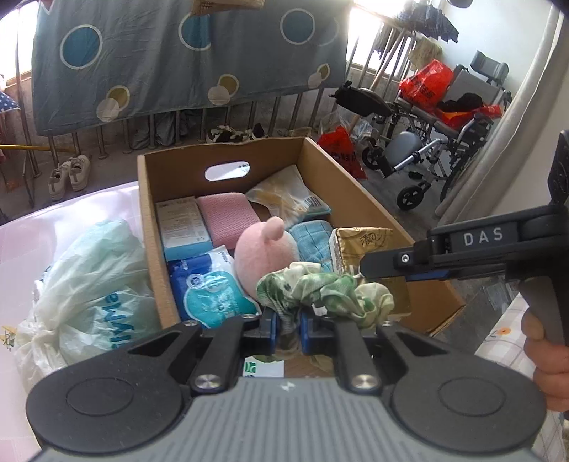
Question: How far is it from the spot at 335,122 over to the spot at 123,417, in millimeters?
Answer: 1782mm.

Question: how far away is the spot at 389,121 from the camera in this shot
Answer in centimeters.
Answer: 147cm.

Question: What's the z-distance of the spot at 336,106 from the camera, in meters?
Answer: 1.57m.

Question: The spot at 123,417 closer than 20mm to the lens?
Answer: No.

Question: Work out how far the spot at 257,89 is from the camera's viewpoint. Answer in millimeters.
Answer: 1242mm.

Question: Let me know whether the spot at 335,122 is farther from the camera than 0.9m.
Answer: Yes.

